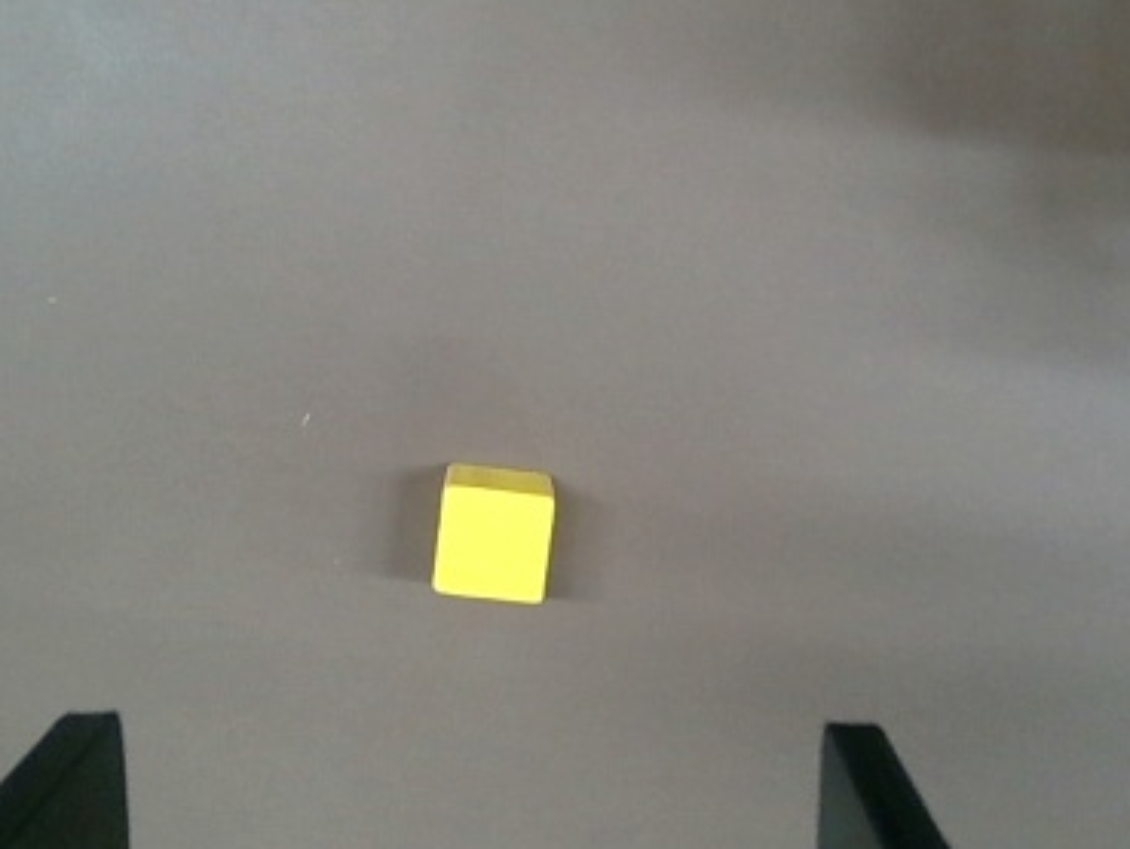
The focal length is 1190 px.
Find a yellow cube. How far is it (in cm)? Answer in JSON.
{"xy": [491, 534], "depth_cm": 52.6}
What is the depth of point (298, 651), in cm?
57.9
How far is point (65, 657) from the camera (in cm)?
57.4
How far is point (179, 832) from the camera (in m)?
0.586
